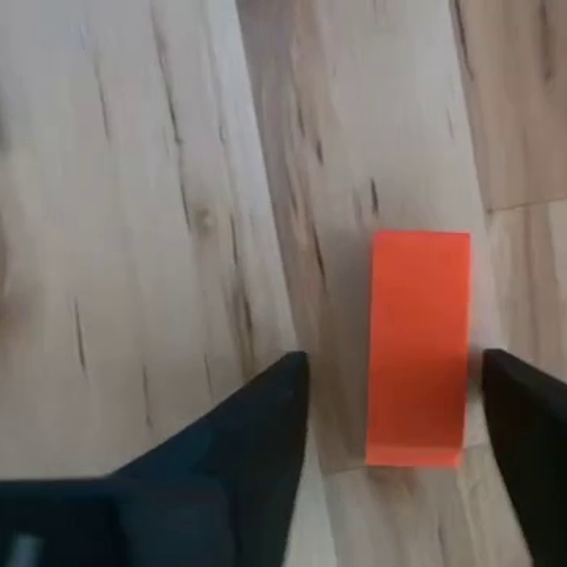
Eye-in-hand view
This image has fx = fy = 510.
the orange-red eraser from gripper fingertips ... 2 centimeters
